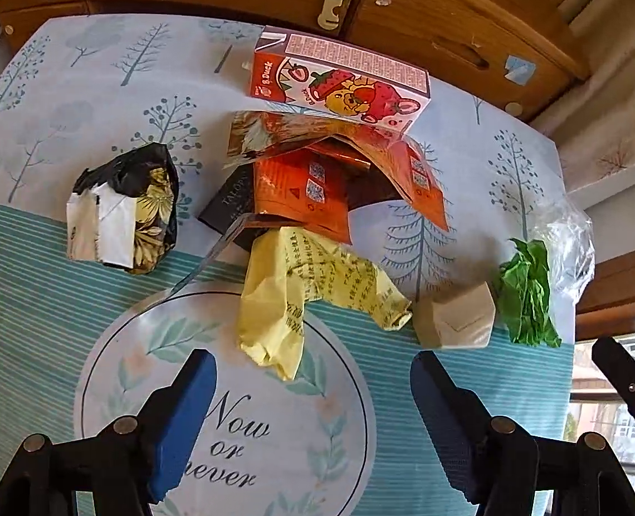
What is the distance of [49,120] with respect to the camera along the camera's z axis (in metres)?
0.216

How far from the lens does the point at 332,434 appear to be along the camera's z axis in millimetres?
203

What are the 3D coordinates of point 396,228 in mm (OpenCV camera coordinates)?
(59, -22, 252)

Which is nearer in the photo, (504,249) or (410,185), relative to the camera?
(410,185)

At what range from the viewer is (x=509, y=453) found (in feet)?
0.190

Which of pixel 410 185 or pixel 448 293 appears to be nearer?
pixel 410 185

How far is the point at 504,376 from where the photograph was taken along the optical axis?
0.788 feet

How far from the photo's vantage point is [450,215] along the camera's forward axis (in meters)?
0.267

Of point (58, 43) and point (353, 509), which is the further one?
point (58, 43)

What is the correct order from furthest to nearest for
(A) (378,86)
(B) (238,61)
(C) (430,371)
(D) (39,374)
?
1. (B) (238,61)
2. (A) (378,86)
3. (D) (39,374)
4. (C) (430,371)

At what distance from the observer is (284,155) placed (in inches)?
7.88

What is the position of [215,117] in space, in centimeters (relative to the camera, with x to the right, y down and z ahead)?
(-7.9, -11.1, 24.7)

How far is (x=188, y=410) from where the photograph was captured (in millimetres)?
83

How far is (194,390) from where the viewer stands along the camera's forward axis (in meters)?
0.089

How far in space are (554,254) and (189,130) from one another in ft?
1.051

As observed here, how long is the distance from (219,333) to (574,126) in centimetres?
53.9

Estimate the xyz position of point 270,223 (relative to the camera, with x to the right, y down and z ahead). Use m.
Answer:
(-0.025, -0.019, 0.187)

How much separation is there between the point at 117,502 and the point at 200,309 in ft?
0.551

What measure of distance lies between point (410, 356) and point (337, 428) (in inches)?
2.81

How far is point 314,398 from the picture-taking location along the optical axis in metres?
0.207

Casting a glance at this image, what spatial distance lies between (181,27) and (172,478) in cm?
36.7

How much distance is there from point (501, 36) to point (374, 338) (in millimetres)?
440

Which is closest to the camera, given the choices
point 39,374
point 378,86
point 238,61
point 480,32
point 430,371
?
point 430,371
